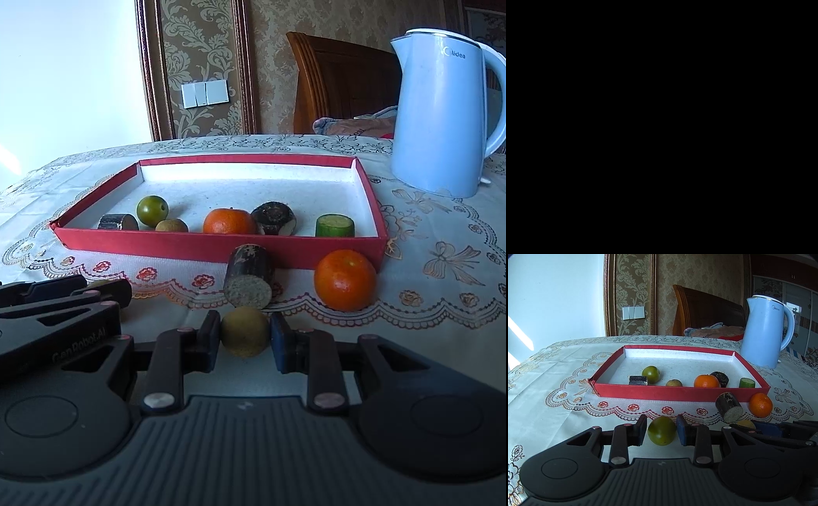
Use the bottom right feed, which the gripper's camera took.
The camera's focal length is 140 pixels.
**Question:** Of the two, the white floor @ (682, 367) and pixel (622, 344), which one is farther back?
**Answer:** pixel (622, 344)

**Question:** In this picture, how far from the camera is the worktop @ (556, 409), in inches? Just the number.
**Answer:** 7.9

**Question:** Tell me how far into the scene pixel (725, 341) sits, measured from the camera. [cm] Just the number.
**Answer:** 62.1

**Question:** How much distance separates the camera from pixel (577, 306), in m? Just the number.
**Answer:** 0.696

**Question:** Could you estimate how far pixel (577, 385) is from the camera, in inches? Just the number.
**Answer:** 10.6

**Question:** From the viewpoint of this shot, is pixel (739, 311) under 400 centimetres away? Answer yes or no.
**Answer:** Yes.

